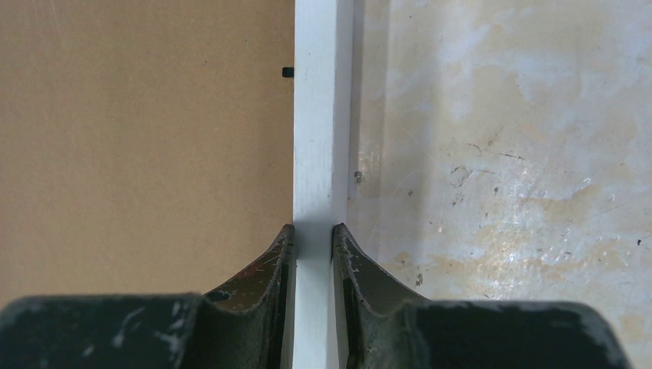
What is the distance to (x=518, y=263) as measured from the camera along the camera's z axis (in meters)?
0.143

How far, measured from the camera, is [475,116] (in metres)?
0.139

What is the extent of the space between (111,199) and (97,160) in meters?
0.023

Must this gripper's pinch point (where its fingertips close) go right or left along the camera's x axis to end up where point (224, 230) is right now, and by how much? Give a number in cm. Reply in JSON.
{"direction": "left", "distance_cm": 4.8}

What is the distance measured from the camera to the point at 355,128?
155mm

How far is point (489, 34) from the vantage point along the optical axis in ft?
0.436

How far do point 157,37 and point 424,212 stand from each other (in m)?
0.152

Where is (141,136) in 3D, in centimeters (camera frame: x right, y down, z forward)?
(-9.5, -2.6, 17.0)

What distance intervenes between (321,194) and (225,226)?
6.0 cm

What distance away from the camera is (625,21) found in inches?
4.70

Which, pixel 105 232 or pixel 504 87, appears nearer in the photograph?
pixel 504 87

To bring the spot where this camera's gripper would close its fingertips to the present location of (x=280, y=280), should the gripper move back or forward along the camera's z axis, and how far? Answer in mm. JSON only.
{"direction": "back", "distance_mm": 60}

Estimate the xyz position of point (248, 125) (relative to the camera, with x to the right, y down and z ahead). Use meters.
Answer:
(-0.036, -0.029, 0.155)

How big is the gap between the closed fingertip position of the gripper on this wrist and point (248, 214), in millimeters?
38

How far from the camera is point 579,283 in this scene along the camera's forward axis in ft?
0.449

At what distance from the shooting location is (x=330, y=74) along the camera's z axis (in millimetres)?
131

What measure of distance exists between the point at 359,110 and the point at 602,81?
0.094 m

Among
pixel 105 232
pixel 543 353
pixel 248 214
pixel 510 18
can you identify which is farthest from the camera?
pixel 105 232

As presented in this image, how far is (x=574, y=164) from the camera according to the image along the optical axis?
0.131 metres

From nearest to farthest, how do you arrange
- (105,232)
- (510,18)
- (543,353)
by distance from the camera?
(543,353) → (510,18) → (105,232)

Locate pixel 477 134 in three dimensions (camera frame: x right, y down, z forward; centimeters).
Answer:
(6.4, -2.2, 14.0)

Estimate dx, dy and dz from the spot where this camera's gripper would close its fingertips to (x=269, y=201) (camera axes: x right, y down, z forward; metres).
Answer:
(-0.023, -0.013, 0.011)

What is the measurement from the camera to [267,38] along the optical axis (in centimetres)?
14.7

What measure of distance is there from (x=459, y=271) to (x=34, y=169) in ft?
0.806

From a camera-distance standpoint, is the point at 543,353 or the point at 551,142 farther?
the point at 551,142

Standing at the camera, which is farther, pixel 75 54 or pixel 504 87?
pixel 75 54

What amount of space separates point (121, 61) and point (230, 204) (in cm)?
9.1
